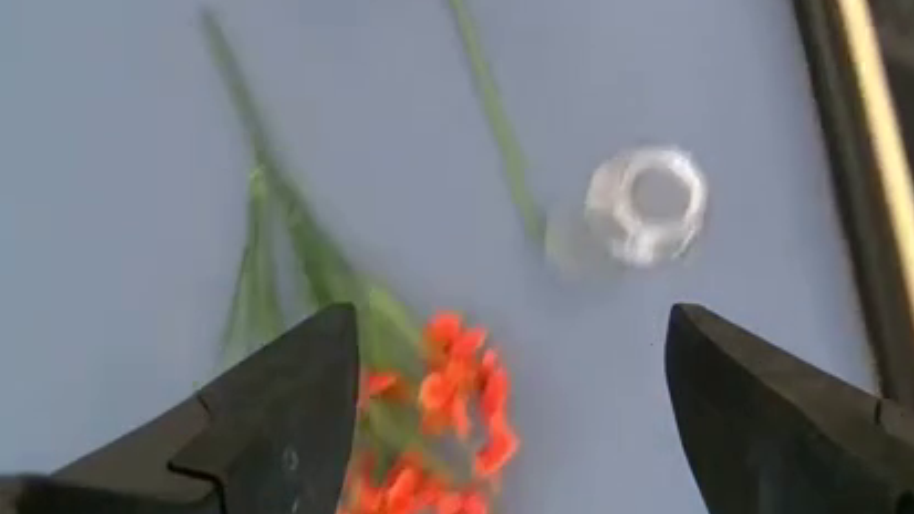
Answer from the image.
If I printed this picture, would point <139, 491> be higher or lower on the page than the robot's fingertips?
lower

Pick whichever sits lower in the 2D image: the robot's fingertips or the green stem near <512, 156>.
the robot's fingertips

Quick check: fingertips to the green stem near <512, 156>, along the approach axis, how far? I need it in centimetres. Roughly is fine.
30cm

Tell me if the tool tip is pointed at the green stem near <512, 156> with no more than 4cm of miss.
no

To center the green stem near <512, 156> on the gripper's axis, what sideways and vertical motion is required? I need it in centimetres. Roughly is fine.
2cm right, 6cm down

